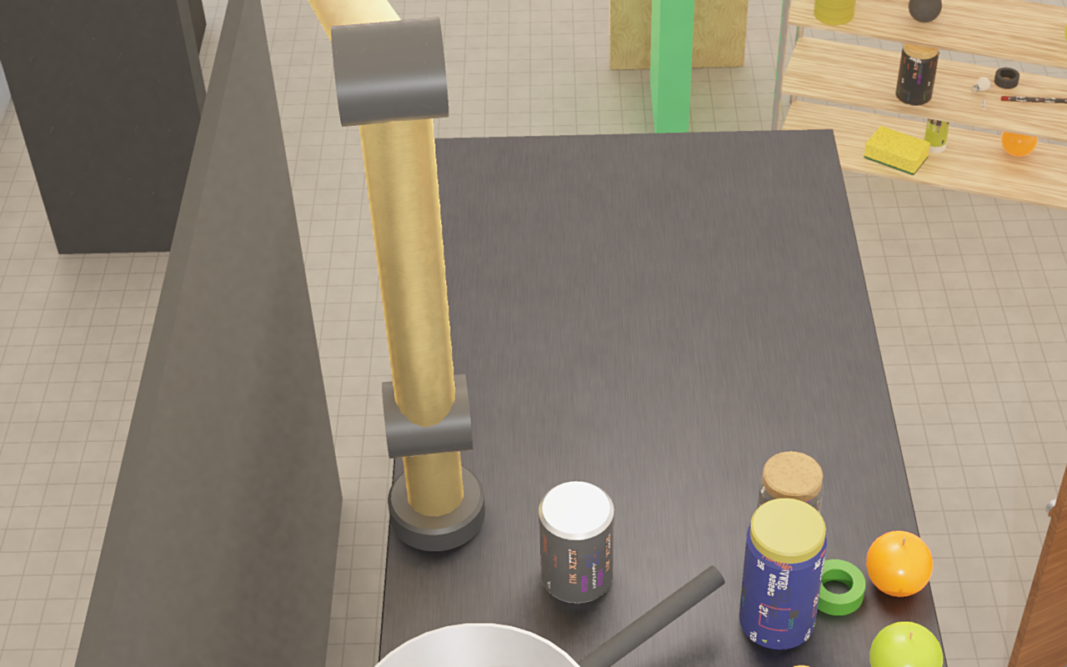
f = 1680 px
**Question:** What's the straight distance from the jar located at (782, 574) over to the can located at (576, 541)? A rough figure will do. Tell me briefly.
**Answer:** Just about 0.2 m.

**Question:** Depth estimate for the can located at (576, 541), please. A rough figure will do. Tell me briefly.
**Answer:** Maybe 1.6 m.

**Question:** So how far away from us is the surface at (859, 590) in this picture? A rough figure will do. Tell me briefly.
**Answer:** 1.7 m from the camera.

